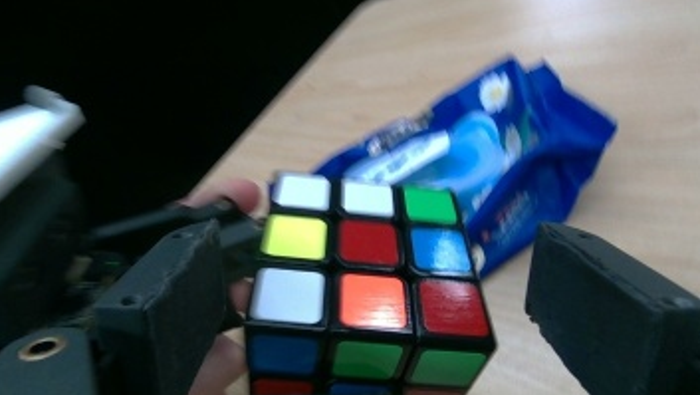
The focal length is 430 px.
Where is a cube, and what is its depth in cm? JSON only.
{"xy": [367, 302], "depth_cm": 10.0}
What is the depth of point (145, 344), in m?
0.06
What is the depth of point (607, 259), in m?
0.07
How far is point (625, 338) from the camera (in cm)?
6.7
